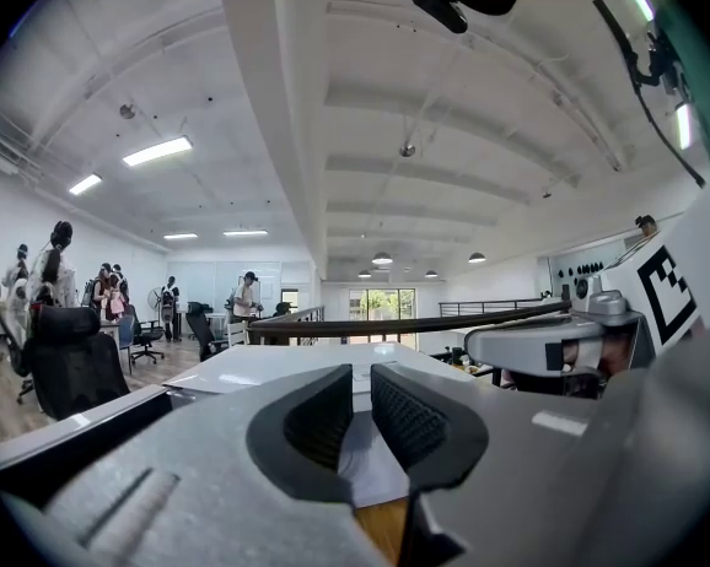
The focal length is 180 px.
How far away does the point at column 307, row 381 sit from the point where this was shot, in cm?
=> Roughly 8.8cm from the viewpoint.
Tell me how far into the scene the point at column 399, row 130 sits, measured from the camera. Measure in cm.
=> It's about 225.7cm away.
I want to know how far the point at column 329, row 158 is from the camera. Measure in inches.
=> Around 113.1in.
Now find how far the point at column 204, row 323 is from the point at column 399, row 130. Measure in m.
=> Somewhere around 3.999m.
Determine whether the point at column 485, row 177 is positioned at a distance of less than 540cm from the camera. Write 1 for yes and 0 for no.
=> 1
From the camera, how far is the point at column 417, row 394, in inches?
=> Roughly 2.8in from the viewpoint.
